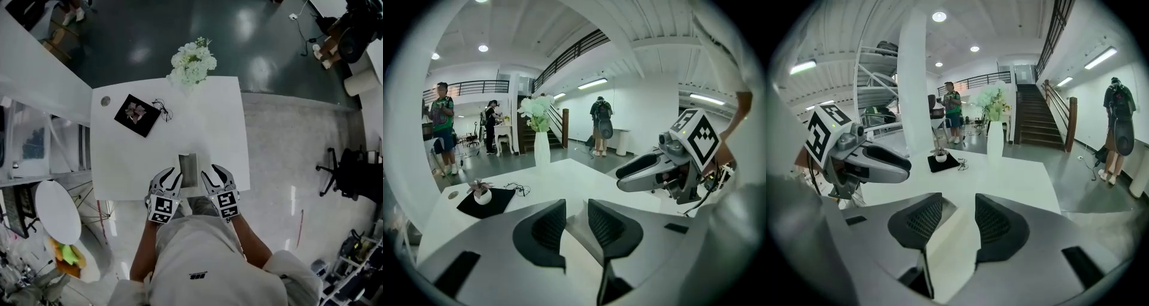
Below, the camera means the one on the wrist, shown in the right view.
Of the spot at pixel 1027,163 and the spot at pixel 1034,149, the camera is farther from the spot at pixel 1034,149.
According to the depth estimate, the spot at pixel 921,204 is 6.4cm from the camera.
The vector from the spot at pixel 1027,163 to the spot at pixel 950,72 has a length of 767.2cm.
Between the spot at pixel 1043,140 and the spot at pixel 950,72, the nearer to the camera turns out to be the spot at pixel 1043,140.
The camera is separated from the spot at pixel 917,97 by 80.6cm.
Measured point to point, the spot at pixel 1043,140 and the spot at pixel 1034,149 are 42.3cm apart.
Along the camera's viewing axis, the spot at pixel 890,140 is 94.4cm out.
